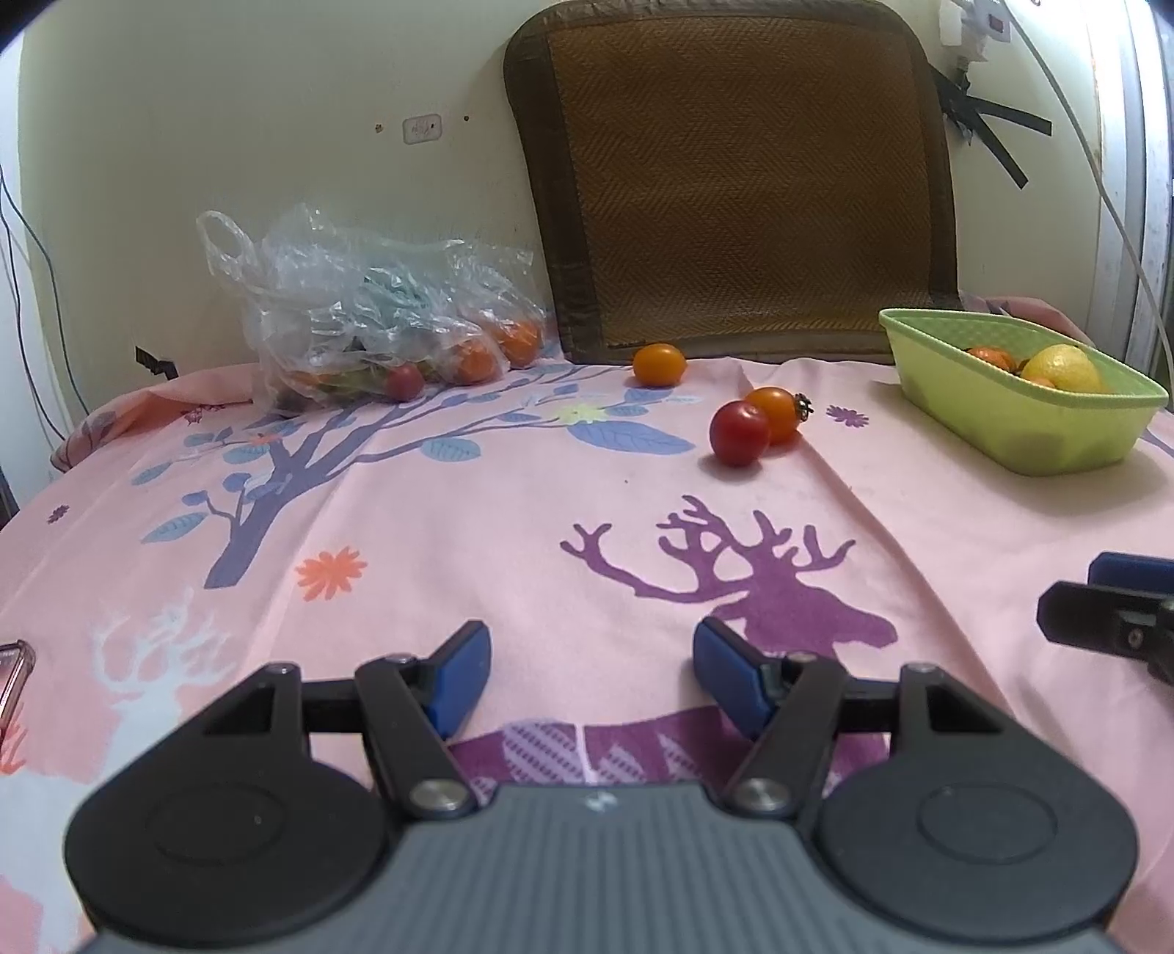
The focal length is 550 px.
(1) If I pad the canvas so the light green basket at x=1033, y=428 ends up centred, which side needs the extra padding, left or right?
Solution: right
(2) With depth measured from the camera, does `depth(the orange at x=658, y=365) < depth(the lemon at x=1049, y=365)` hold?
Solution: no
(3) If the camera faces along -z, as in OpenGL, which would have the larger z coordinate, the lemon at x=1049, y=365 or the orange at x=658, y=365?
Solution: the lemon
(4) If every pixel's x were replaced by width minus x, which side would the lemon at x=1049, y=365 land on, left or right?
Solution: left
